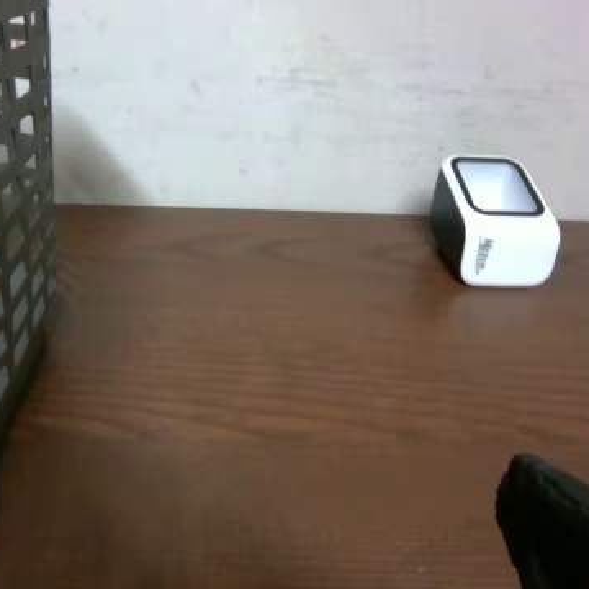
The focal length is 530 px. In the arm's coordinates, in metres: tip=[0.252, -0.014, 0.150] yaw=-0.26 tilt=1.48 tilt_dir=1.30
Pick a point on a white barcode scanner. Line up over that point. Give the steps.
White barcode scanner: pixel (494, 226)
Where the gripper would land: below the picture
Gap right in the picture: about 0.229 m
Gap up in the picture: about 0.366 m
Picture right, in the arm's axes = (cos(yaw), sin(yaw)) = (cos(-0.26), sin(-0.26)) = (0.966, -0.257)
Picture up, in the arm's axes = (-sin(yaw), cos(yaw)) = (0.257, 0.966)
Move = gap right * picture right + gap up * picture up = 0.229 * (0.966, -0.257) + 0.366 * (0.257, 0.966) = (0.315, 0.295) m
New position = tip + move = (0.252, -0.014) + (0.315, 0.295) = (0.567, 0.281) m
Distance to move = sqrt(0.315^2 + 0.295^2) = 0.432 m
Lined up to begin with (within 0.02 m)? 0.432 >= 0.02, so no
